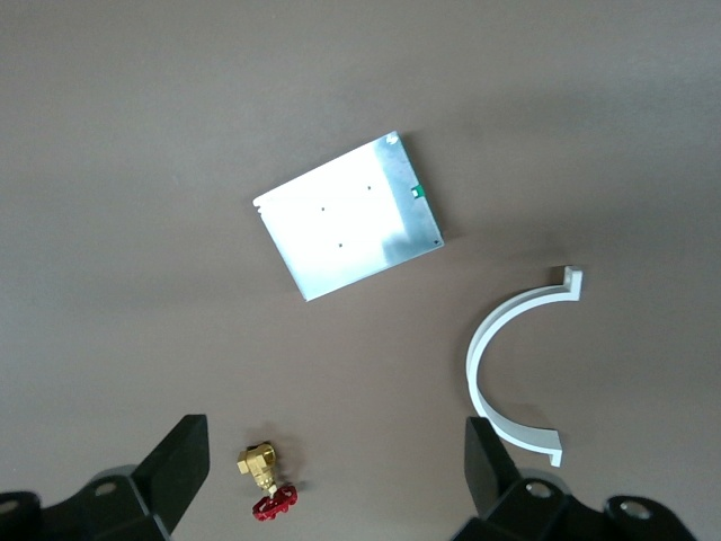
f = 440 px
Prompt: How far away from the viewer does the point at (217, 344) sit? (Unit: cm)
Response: about 45.3 centimetres

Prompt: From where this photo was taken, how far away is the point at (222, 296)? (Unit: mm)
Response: about 435 millimetres

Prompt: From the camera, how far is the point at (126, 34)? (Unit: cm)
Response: about 36.8 centimetres

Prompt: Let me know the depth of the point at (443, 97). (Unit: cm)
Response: about 35.2 centimetres

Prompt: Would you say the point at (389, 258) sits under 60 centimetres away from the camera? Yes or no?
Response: yes

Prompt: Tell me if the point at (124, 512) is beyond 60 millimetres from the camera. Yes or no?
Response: yes

